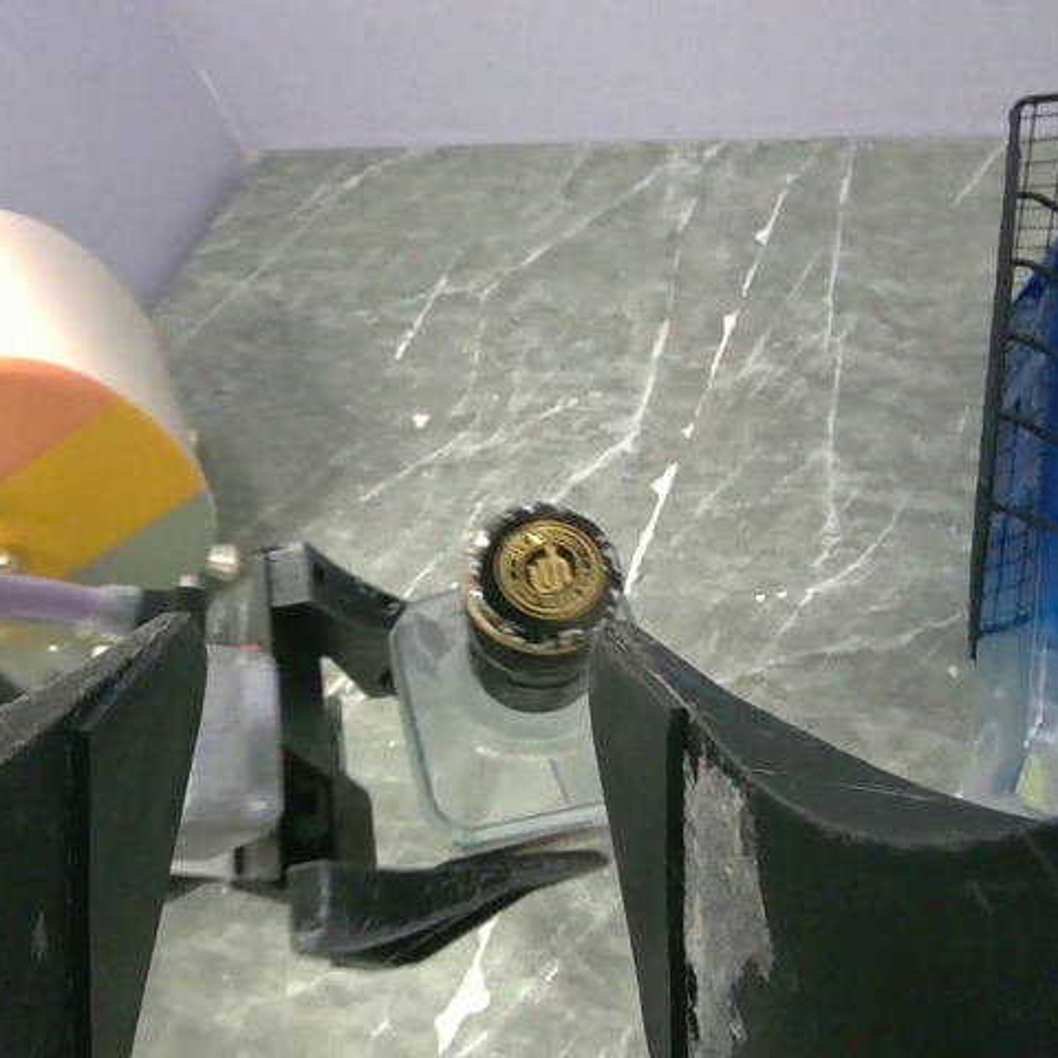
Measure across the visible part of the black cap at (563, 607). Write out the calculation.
Actual span ≈ 2.9 cm
Opposite edges: (466, 607), (618, 607)
Span in pixels = 618 − 466 = 152 px
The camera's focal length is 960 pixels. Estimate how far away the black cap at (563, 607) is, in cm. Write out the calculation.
Distance = focal length × actual span / span in pixels = 960 × 2.9 / 152 = 18.3 cm
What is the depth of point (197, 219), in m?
0.907
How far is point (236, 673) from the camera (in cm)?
21.6
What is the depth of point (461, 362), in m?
0.661
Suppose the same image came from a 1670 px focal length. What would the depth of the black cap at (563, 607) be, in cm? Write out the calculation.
Distance = focal length × actual span / span in pixels = 1670 × 2.9 / 152 = 31.9 cm
